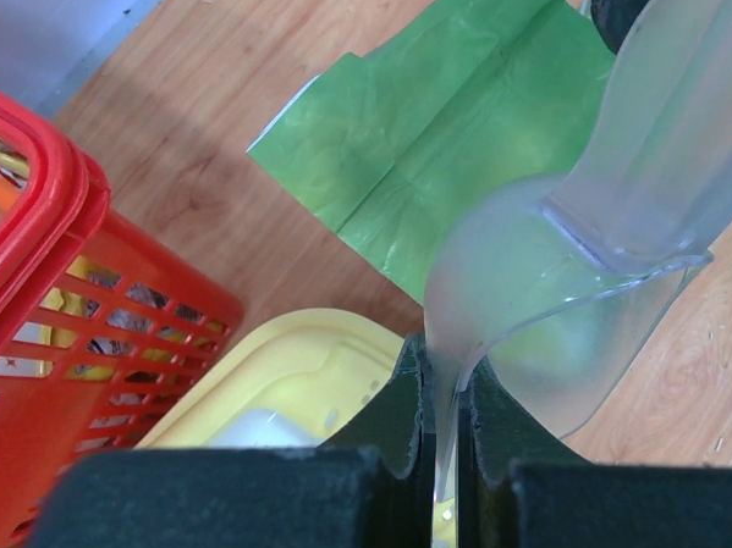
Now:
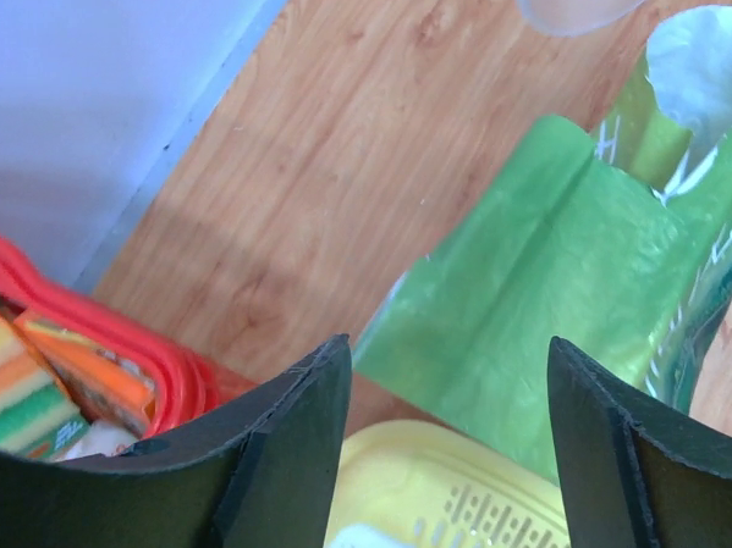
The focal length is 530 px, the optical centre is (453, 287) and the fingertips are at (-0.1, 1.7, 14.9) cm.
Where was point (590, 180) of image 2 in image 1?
[555, 21]
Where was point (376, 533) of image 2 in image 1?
[280, 423]
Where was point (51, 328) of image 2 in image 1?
out of view
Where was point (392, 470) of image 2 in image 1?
[309, 354]
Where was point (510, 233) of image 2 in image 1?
[455, 55]
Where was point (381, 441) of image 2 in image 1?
[302, 326]
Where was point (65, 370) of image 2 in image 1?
out of view
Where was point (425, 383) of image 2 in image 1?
[336, 198]
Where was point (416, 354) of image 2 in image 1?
[328, 160]
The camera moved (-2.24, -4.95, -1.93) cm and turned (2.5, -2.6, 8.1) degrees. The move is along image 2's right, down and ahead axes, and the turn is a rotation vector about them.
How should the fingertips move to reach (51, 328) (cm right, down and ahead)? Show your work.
In image 1: out of view, so can't triangulate
Depth by eye ≈ 28.1 cm
Right of the camera ≈ -21.6 cm
Down from the camera ≈ 2.3 cm
From the fingertips = (right, down, depth) − fingertips = (-21.6, 2.3, 28.1) − (-0.1, 1.7, 14.9) = (-21.5, 0.6, 13.2) cm
If I closed now, would that point be between the fingertips? no
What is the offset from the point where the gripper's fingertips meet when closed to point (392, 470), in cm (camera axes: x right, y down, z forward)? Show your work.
In image 1: (309, 354)
Lens distortion: small
With the camera's turn undone = (309, 354) rotated by (-2.5, 2.6, -8.1) degrees = (346, 395)
Parallax in y = 395 − 470 = -75 px
Pixels from centre = 395 − 287 = 108 px
Depth = (focal length × move down − pixels from centre × move ahead) / parallax = (530 × (-4.95) − 108 × (-1.93)) / (-75) = (-2623.5 − (-208.44)) / (-75) = -2415.06 / (-75) = 32.2 cm
Right of the camera = (x − centre x) × depth / focal length = (392 − 453) × 32.2 / 530 = -3.7 cm
Down from the camera = (y − centre y) × depth / focal length = (470 − 287) × 32.2 / 530 = 11.1 cm
From the fingertips = (right, down, depth) − fingertips = (-3.7, 11.1, 32.2) − (-0.1, 1.7, 14.9) = (-3.6, 9.4, 17.3) cm
If I closed now, would that point be between the fingertips? no
